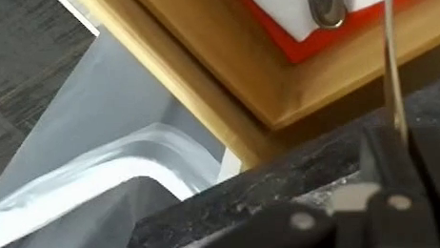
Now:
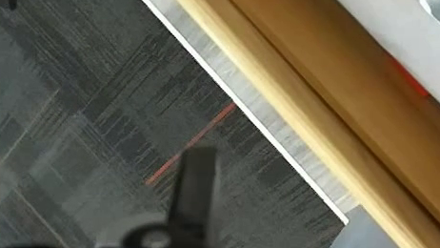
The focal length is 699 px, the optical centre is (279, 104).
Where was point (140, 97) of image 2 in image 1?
out of view
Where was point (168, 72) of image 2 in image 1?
out of view
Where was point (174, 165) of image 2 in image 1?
out of view
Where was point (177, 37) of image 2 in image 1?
out of view
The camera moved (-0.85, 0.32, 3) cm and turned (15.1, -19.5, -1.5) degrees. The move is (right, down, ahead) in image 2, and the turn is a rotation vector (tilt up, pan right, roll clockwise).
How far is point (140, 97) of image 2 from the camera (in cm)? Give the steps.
Match in image 1: out of view, so can't triangulate
Depth by eye ≈ 155.8 cm
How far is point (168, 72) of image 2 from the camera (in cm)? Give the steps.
Match in image 1: out of view, so can't triangulate
Depth by eye ≈ 150.1 cm
